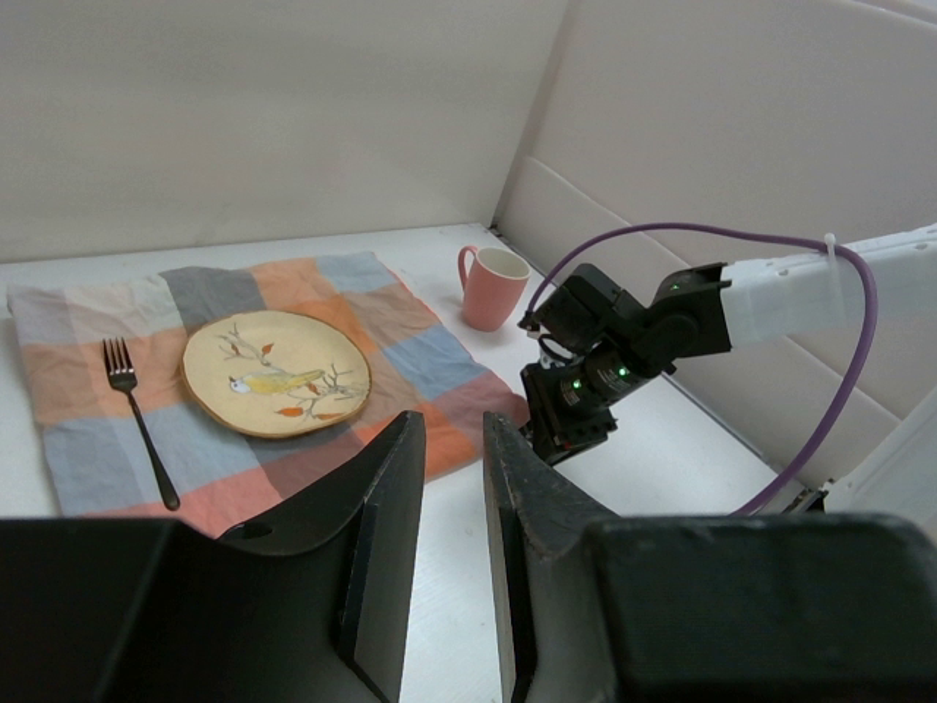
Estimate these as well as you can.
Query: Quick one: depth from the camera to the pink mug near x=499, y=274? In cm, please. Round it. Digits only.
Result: 77
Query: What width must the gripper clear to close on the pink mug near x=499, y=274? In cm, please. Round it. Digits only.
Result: 9
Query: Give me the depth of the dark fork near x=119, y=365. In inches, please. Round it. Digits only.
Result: 22
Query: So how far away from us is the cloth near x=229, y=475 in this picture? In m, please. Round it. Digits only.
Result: 0.52
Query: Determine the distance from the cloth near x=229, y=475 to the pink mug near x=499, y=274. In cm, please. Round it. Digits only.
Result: 42
